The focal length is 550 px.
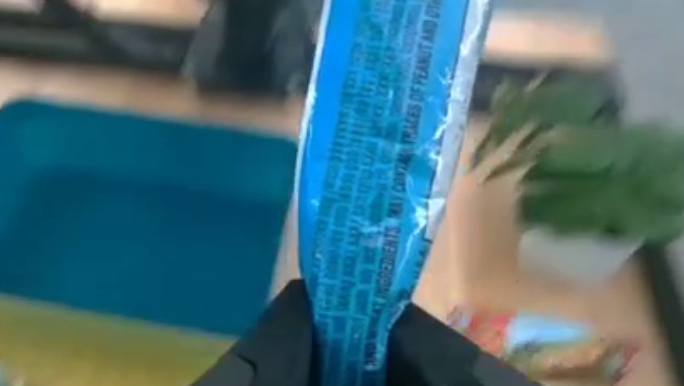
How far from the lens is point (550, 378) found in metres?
0.39

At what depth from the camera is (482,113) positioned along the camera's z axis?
0.57 metres

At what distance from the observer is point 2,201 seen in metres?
0.42

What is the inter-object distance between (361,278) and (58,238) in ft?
1.35

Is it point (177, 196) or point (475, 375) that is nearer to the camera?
point (475, 375)

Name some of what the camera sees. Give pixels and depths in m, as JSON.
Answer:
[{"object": "bar", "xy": [400, 39], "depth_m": 0.083}]

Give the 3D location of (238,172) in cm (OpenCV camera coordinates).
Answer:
(-8.8, -1.7, 45.2)

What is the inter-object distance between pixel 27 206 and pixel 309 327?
0.44 meters

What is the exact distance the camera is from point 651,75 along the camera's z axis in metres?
2.15

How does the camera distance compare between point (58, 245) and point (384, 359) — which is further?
point (58, 245)

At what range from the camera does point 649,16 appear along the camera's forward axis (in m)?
2.42

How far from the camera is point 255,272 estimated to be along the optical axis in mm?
421

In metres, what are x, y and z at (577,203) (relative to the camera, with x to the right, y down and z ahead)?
(0.146, 0.007, 0.358)

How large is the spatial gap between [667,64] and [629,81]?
220 mm

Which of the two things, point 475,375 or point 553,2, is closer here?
point 475,375

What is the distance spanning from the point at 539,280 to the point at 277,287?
8.30 inches

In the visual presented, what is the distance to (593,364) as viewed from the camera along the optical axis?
0.39 m

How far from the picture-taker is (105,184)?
0.46 m
